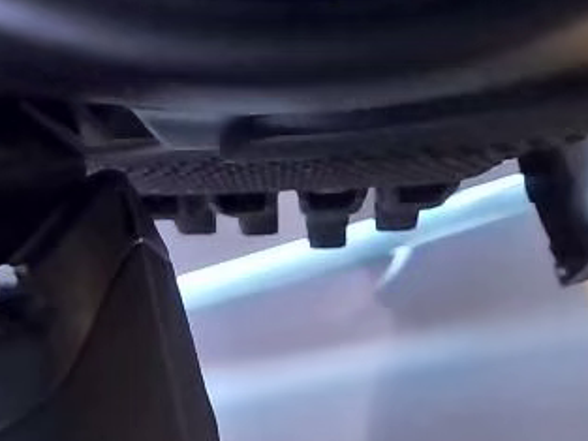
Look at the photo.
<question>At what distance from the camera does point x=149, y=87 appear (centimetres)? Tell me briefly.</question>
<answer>In camera coordinates, point x=149, y=87 has a depth of 7 centimetres.</answer>
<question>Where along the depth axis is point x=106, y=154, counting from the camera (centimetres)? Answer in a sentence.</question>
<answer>From the look of it, point x=106, y=154 is 8 centimetres from the camera.</answer>
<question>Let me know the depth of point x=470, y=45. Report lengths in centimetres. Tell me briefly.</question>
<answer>The range from the camera to point x=470, y=45 is 7 centimetres.</answer>
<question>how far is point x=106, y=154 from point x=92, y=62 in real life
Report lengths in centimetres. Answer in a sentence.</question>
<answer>Taking depth into account, point x=92, y=62 and point x=106, y=154 are 2 centimetres apart.</answer>
